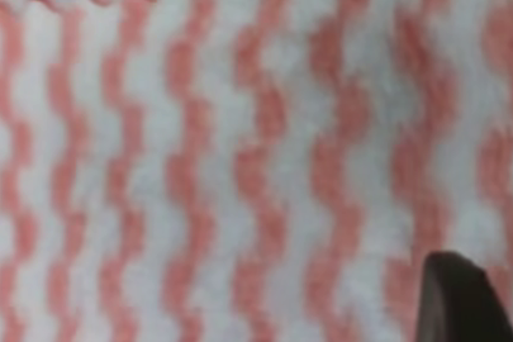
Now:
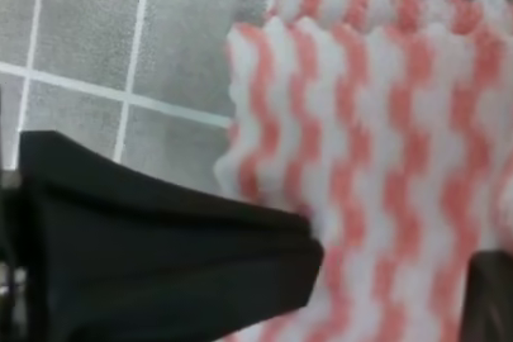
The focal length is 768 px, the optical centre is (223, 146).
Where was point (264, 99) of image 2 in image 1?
out of view
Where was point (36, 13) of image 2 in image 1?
out of view
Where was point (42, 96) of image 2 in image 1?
out of view
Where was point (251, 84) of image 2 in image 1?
out of view
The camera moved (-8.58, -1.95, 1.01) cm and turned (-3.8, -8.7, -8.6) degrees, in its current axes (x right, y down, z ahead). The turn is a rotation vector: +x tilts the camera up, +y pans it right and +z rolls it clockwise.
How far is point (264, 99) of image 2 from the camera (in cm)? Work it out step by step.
Match in image 1: out of view, so can't triangulate
Estimated depth: about 21.0 cm
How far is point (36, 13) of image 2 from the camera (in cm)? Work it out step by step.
Match in image 1: out of view, so can't triangulate
Estimated depth: about 26.9 cm
